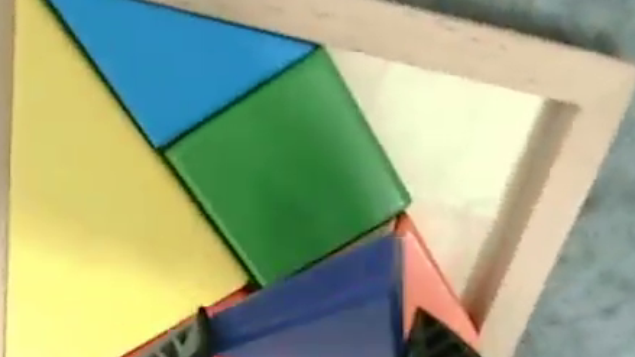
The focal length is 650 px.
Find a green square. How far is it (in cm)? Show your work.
Position in the image: (290, 172)
Edges: (215, 224), (368, 124)
Span in the image = sqrt((368 - 215)^2 + (224 - 124)^2) = 183 px
Physical span: about 3.5 cm
Distance = focal length * physical span / span in the image = 650 * 3.5 / 183 = 12.4 cm
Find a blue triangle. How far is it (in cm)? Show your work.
Position in the image: (174, 65)
Edges: (144, 134), (176, 11)
Span in the image = sqrt((176 - 144)^2 + (134 - 11)^2) = 127 px
Physical span: about 2.3 cm
Distance = focal length * physical span / span in the image = 650 * 2.3 / 127 = 11.8 cm
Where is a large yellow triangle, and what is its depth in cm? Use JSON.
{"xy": [116, 256], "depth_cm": 13.6}
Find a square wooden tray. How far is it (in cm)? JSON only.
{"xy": [586, 87], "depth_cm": 11.6}
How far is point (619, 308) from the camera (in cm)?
15.0
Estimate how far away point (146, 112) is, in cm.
12.1
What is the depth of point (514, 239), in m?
0.132
